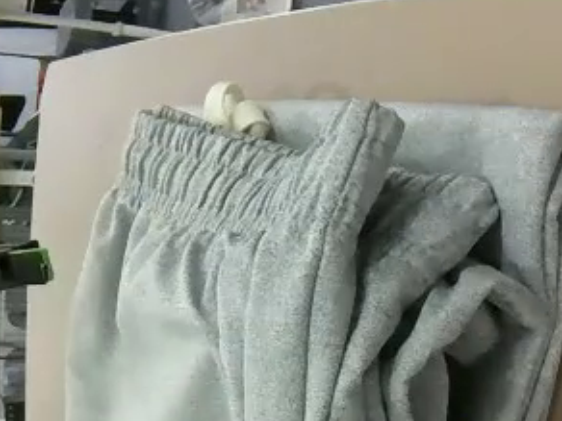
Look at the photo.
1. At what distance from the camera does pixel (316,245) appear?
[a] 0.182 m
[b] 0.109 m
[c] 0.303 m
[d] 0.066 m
[a]
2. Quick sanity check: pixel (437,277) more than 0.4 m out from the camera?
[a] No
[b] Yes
[a]
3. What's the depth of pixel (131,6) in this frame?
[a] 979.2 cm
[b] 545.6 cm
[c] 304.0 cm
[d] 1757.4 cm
[c]
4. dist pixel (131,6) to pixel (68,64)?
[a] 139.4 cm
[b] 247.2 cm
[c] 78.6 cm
[b]
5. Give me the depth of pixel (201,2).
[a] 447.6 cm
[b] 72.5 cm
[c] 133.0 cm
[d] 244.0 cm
[d]
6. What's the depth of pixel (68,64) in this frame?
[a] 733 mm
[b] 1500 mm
[a]
